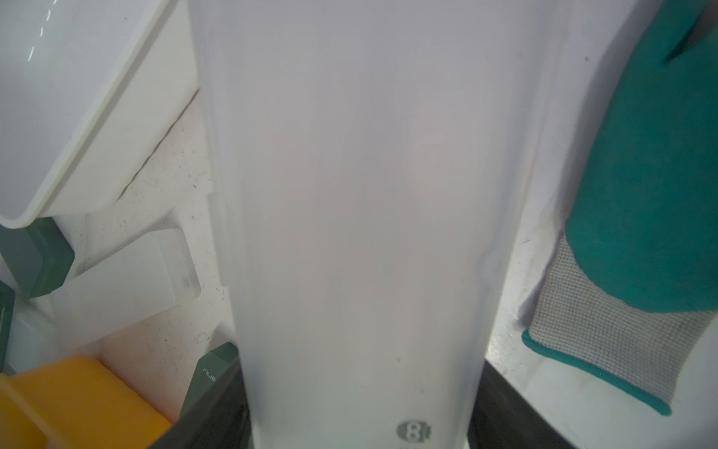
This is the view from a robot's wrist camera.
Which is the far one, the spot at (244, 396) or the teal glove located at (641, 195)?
The teal glove located at (641, 195) lies farther out.
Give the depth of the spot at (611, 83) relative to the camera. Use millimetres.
Its depth is about 139 millimetres.
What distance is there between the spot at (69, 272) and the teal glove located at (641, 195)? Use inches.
Just about 21.4 inches.
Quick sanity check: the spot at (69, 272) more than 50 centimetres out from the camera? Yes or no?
no
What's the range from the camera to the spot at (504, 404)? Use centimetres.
Approximately 6.7 centimetres.
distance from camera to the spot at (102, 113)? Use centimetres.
The depth is 17.8 centimetres.
